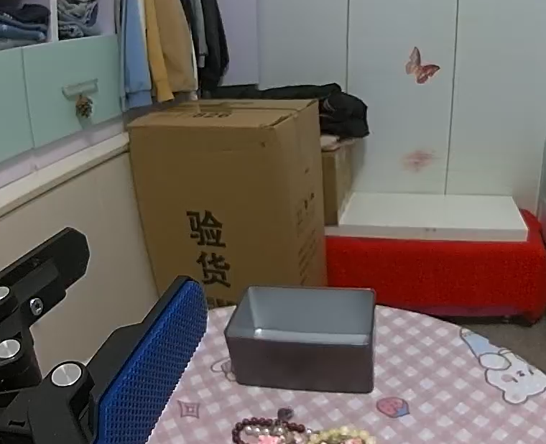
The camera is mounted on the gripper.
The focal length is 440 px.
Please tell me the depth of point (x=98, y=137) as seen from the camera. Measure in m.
Around 1.20 m
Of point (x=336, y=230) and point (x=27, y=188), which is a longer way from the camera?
Point (x=336, y=230)
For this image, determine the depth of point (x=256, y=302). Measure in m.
Around 0.51 m
